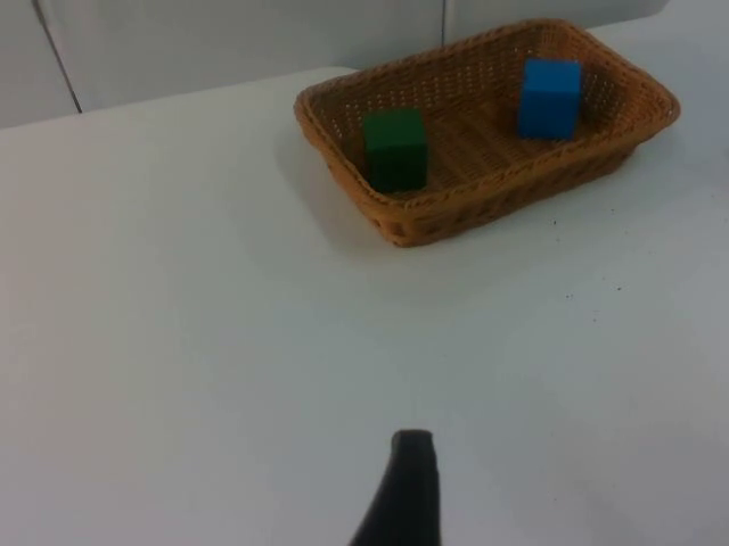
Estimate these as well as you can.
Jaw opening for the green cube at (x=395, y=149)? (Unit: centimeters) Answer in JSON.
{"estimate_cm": 5.0}
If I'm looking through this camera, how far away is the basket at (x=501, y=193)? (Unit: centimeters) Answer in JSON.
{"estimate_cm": 55.1}
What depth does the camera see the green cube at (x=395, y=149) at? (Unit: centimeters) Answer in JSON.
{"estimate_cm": 56.7}
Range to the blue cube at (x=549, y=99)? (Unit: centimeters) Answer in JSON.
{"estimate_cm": 61.4}
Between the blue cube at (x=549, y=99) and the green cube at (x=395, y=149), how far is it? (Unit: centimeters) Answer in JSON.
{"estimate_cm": 15.3}
